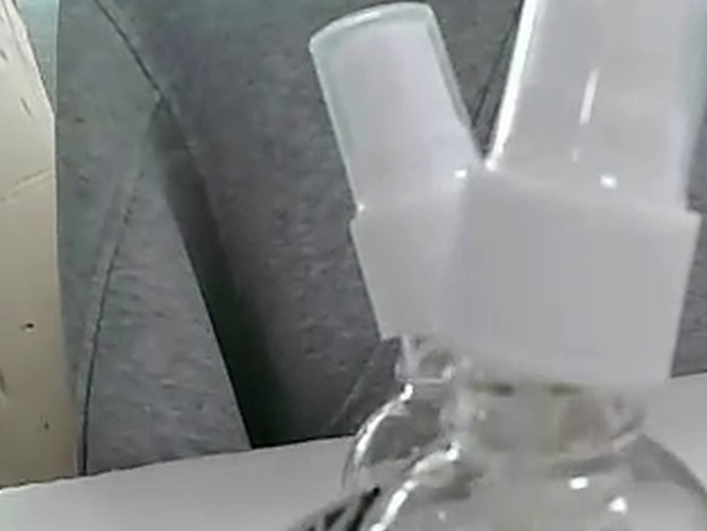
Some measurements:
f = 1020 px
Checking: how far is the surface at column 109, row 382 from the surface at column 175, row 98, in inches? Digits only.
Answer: 4.2
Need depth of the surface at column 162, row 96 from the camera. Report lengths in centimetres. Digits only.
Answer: 38.4
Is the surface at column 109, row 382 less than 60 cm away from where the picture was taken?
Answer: Yes
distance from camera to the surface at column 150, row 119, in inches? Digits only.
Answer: 15.2
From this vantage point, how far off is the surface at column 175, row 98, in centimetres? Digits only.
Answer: 38.4
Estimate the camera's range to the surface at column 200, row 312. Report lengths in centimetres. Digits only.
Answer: 40.1
